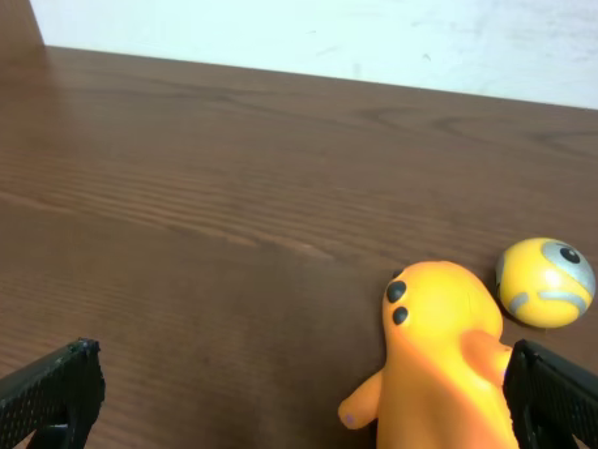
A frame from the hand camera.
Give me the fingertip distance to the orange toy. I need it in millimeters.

121 millimetres

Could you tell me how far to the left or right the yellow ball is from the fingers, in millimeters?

right: 149 millimetres

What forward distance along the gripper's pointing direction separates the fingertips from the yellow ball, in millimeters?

143 millimetres

